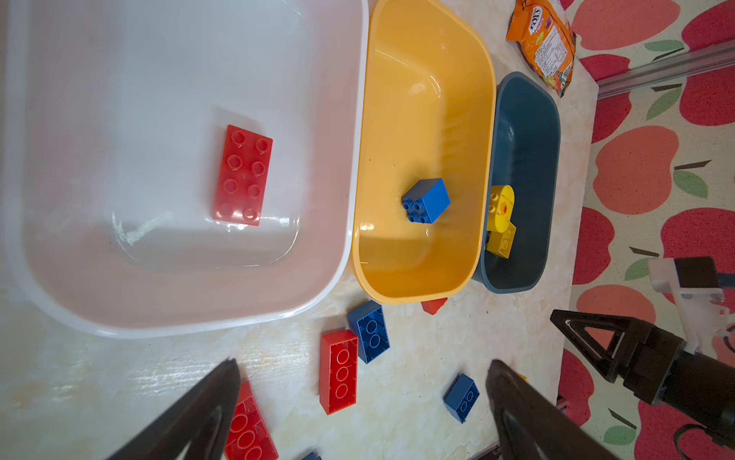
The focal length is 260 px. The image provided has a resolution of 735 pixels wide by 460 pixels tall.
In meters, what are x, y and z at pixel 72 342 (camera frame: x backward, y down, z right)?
(-0.163, 0.070, -0.184)

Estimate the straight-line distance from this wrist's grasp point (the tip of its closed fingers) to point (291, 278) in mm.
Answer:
125

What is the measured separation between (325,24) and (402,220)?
0.19 m

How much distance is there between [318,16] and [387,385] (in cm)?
36.2

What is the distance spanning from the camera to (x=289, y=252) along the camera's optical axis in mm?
228

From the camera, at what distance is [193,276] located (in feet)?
0.62

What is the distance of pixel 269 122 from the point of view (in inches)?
8.40

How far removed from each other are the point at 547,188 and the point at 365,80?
0.33 metres

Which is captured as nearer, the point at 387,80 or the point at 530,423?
the point at 530,423

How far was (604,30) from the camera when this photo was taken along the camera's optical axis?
0.50m

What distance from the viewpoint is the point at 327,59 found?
0.22m

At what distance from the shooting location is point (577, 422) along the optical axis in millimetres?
614

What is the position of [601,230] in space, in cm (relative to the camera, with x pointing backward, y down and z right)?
(-61.9, 1.2, 57.7)

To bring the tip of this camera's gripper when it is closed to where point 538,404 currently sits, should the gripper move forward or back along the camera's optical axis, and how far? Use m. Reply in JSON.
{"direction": "back", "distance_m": 0.024}

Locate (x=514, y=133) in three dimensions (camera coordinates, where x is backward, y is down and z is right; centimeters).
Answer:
(-40.2, -13.4, 23.7)

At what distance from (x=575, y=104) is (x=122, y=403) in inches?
31.42

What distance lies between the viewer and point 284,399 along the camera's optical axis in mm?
242

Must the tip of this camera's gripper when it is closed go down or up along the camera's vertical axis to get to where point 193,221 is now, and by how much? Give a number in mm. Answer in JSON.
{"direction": "up", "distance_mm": 53}

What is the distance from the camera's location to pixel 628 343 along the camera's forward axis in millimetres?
255

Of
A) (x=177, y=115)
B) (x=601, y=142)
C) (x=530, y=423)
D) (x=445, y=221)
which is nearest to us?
(x=530, y=423)

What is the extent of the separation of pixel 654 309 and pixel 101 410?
2.842ft

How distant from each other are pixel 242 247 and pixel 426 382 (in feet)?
0.97

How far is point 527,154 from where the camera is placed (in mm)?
394

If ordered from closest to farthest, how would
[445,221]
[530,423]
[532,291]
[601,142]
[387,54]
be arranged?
[530,423], [387,54], [445,221], [532,291], [601,142]

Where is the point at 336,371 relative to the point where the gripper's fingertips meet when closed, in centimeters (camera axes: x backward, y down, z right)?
(-15.1, 8.0, -2.4)

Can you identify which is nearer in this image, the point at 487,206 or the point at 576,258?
the point at 487,206

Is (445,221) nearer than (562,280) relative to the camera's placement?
Yes
